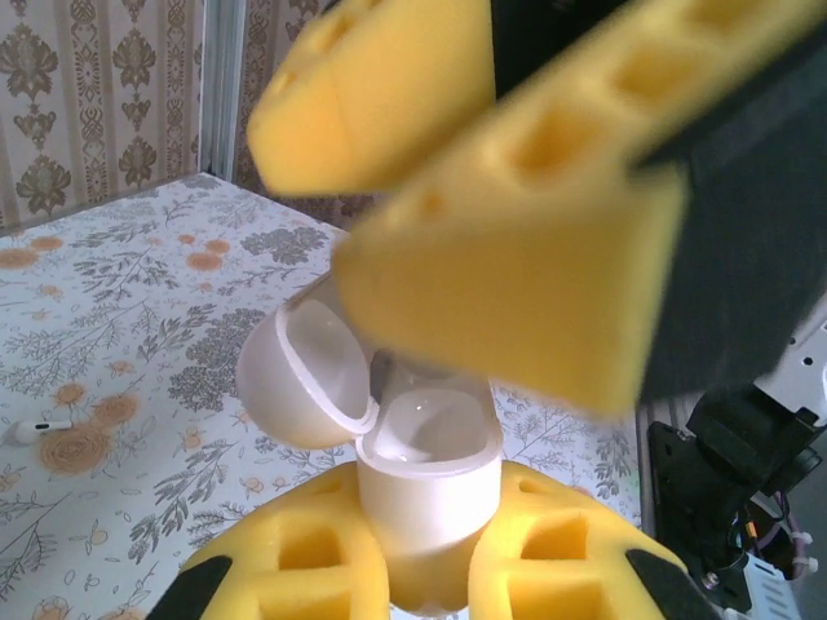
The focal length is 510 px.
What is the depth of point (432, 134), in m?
0.11
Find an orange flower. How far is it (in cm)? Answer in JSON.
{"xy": [202, 261], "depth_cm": 59.5}
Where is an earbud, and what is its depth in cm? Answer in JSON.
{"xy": [27, 432], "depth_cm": 35.0}
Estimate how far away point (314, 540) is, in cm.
6.9
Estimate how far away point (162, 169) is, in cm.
76.6
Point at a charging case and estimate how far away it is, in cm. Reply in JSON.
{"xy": [427, 442], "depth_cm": 7.3}
